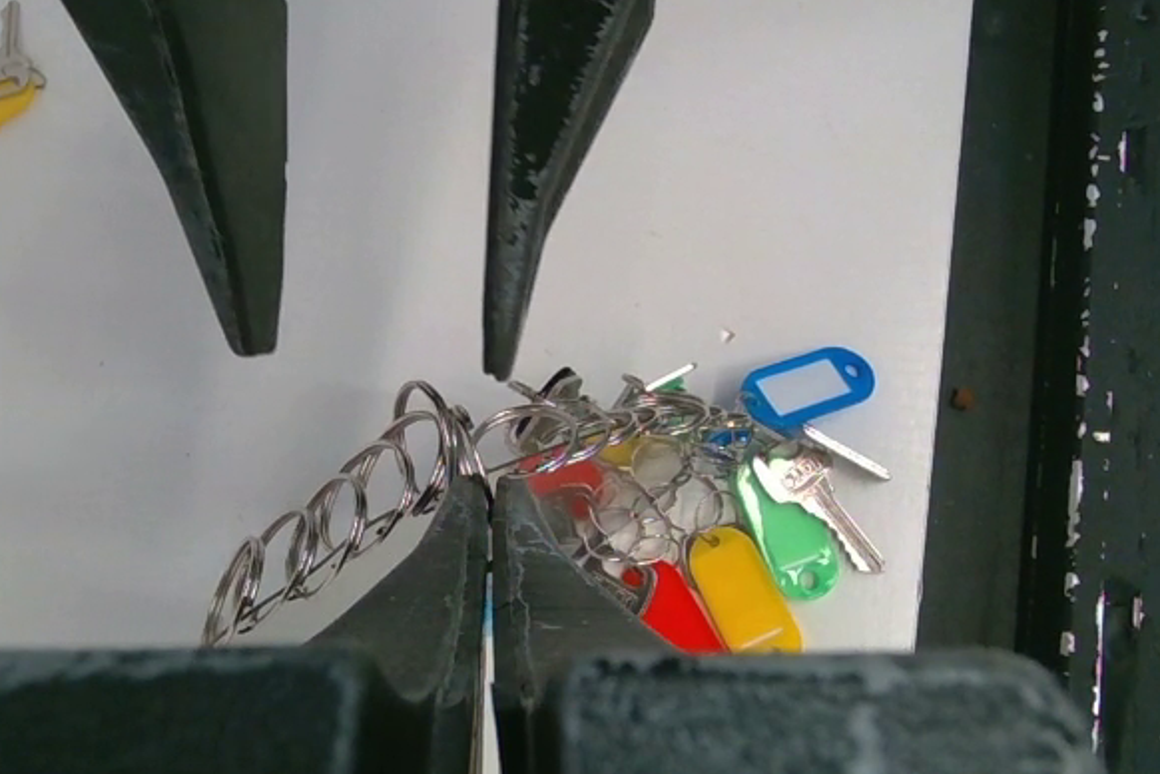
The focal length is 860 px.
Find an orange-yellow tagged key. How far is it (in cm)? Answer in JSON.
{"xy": [728, 567], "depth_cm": 27.3}
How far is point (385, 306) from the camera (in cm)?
32.0
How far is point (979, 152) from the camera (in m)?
0.302
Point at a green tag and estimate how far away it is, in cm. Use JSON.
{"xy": [792, 537], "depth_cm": 27.5}
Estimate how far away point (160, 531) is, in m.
0.314
